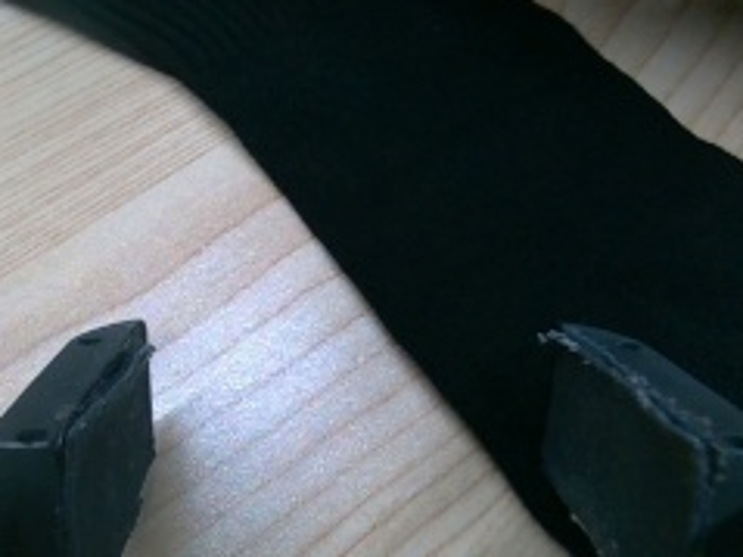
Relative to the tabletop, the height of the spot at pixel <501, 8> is 0 mm.
